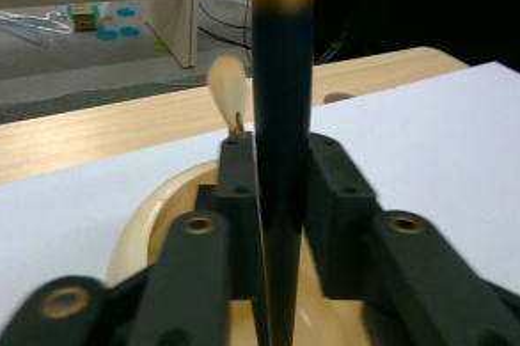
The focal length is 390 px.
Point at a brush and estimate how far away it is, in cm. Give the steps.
Location: (226, 77)
Endpoints: (227, 55), (227, 123)
Size in pixels = 123 − 55 = 68 px
True size ≈ 2.4 cm
Distance from the camera = focal length × true size / size in pixels = 390 × 2.4 / 68 = 13.8 cm
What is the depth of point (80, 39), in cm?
184.2
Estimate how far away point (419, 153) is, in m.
0.336
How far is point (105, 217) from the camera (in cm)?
24.5
